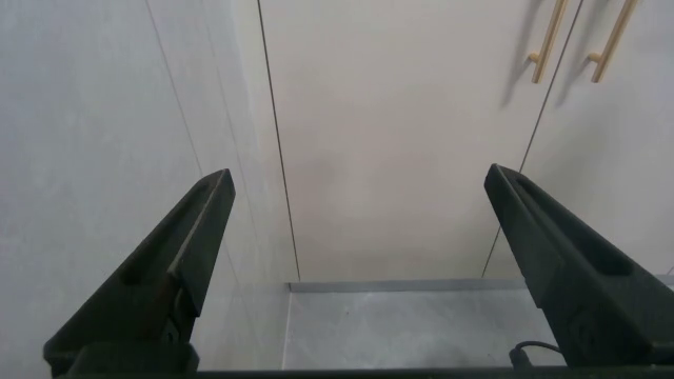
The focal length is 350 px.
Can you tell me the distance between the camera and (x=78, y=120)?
22.4 centimetres

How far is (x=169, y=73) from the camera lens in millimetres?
333

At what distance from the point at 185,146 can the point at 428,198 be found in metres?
0.522

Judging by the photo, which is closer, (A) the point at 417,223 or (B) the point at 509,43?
(B) the point at 509,43

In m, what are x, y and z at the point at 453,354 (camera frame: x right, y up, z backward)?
(0.261, -0.358, -0.766)

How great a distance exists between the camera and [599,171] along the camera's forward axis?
0.698 m

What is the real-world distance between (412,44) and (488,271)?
0.619 m

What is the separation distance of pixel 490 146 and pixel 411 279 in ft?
1.385

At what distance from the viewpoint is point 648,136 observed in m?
0.646

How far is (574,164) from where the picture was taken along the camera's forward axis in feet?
2.259

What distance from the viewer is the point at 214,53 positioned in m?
0.441

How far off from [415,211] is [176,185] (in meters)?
0.537

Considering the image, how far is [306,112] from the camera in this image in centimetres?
59.7

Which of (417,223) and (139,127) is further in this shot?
(417,223)

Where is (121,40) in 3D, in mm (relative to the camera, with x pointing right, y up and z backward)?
(-169, 121, -267)

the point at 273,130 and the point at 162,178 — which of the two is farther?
the point at 273,130

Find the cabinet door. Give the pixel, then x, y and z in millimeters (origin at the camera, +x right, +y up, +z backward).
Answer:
(400,158), at (124, 70, -669)

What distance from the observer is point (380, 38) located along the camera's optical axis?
1.722 ft
